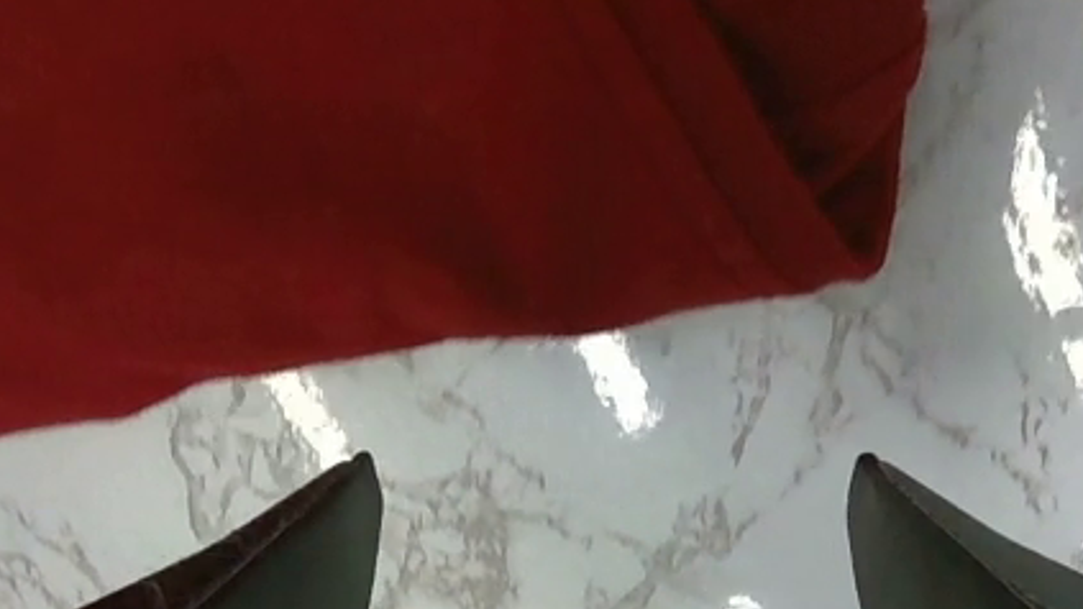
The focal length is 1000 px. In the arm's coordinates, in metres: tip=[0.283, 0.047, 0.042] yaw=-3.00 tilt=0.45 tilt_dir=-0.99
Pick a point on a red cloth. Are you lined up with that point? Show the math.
Red cloth: at (239, 52)
Going straight down, the gripper lands at: (648, 388)
Error right in the picture ~ -0.061 m
Error up in the picture ~ 0.058 m
Picture right, in the arm's axes = (cos(yaw), sin(yaw)) = (cos(-3.00), sin(-3.00)) = (-0.990, -0.141)
Picture up, in the arm's axes = (-sin(yaw), cos(yaw)) = (0.141, -0.990)
Move = error right * picture right + error up * picture up = -0.061 * (-0.990, -0.141) + 0.058 * (0.141, -0.990) = (0.069, -0.049) m
Goal = tip + move = (0.283, 0.047) + (0.069, -0.049) = (0.352, -0.002) m
Distance to move = sqrt(0.069**2 + (-0.049)**2) = 0.085 m
Lined up (within 0.02 m)? 0.085 >= 0.02, so no
